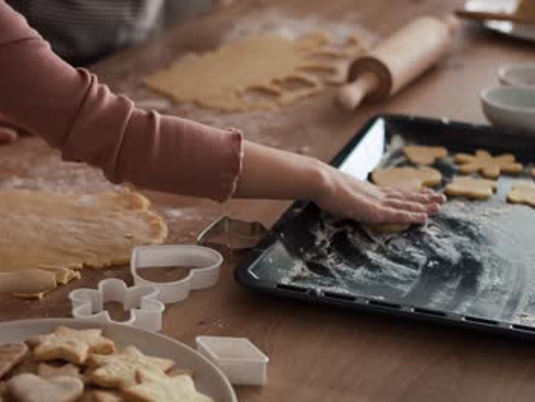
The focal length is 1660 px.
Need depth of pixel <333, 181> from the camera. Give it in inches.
62.4 inches
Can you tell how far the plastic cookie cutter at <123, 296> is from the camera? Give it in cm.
145.7 centimetres
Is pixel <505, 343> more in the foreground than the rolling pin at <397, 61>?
yes
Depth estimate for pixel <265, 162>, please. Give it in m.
1.562 metres
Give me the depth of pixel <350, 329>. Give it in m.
1.427 metres
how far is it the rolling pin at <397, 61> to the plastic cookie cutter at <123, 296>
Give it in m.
0.664 metres
